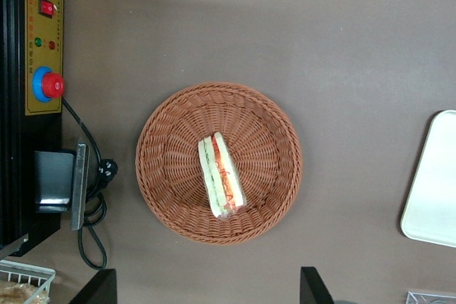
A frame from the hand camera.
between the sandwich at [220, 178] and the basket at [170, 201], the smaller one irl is the sandwich.
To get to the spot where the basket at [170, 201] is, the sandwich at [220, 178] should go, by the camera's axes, 10 centimetres left, 5 centimetres down and 7 centimetres forward.
